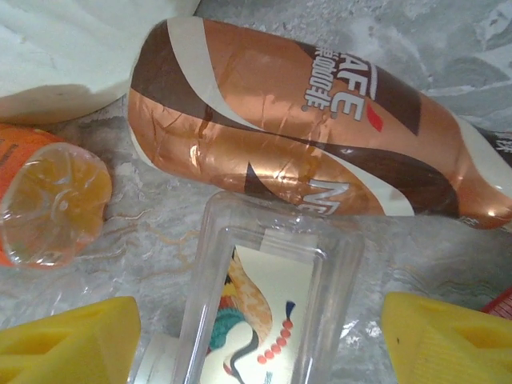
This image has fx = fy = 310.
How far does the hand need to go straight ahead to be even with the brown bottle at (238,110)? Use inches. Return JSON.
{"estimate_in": 1.1}
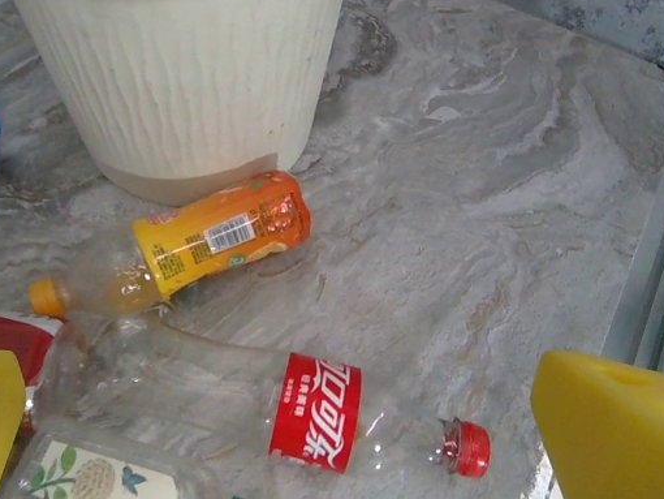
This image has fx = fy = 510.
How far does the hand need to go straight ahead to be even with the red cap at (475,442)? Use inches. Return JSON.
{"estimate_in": 5.4}
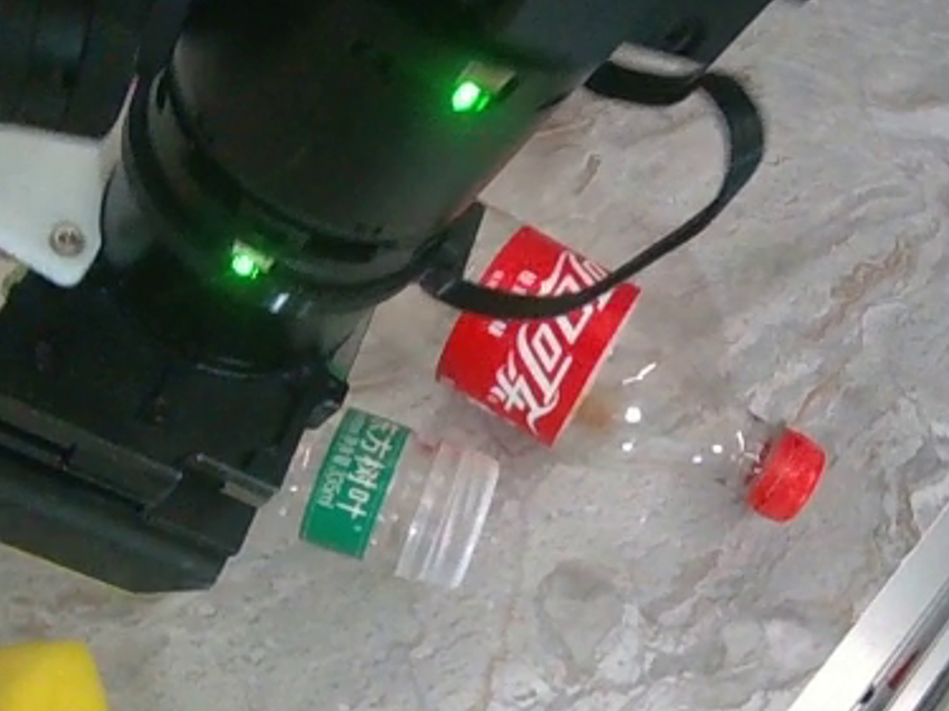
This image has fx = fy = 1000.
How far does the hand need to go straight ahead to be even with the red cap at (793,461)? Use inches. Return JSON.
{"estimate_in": 8.3}
